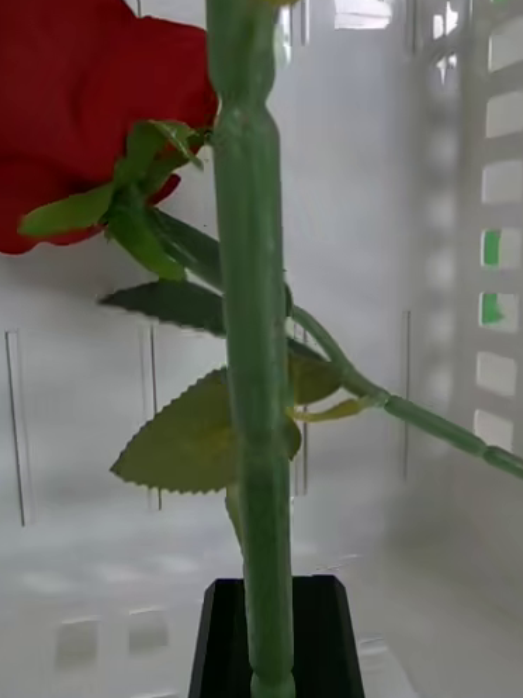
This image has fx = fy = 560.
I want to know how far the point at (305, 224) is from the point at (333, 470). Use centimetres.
About 10.3 cm.
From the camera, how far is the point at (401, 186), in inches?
About 8.8 in.
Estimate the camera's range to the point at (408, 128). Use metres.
About 0.220 m.
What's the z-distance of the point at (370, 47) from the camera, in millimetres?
About 210 mm.
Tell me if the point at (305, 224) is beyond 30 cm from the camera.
No.
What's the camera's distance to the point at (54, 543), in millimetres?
About 215 mm.
